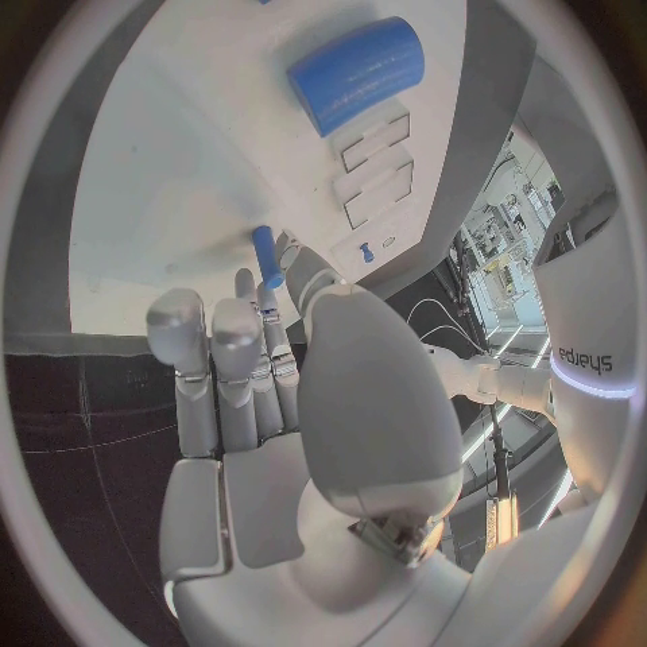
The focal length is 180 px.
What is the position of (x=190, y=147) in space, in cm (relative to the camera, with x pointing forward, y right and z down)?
(6.6, -6.8, -7.6)

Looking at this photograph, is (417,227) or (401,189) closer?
(401,189)

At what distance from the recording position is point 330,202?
0.154 meters

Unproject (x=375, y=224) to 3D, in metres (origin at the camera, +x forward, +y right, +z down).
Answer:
(0.205, 0.072, -0.097)

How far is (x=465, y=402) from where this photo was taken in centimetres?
93.3

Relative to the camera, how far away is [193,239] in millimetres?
117

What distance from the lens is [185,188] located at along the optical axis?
83 millimetres

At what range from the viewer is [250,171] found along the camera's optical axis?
0.098 m

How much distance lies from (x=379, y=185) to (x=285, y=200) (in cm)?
7.8

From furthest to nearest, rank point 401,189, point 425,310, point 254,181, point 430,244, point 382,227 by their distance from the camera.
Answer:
point 425,310
point 430,244
point 382,227
point 401,189
point 254,181

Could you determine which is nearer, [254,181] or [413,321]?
[254,181]

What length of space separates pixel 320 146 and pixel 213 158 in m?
0.069

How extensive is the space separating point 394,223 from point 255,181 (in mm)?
190

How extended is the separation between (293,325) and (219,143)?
37.9 centimetres

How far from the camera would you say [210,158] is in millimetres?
78

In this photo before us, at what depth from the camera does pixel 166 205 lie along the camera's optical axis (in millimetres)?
84

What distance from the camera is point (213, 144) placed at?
0.073m

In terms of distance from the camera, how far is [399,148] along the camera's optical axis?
106 millimetres

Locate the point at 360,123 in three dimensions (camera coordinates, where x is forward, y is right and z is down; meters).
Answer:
(0.090, 0.028, -0.105)

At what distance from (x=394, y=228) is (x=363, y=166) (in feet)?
0.464

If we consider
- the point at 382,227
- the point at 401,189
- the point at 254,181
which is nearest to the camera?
the point at 254,181

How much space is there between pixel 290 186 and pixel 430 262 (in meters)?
0.585
